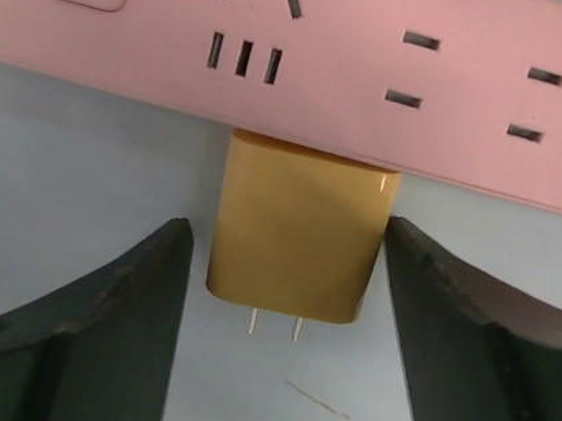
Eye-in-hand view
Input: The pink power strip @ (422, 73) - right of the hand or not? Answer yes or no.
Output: yes
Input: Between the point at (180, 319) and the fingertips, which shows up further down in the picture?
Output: the point at (180, 319)
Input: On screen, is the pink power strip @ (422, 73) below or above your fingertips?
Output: above
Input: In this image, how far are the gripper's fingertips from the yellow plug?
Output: 0.020 metres
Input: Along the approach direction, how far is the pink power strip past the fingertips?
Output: 0.008 metres
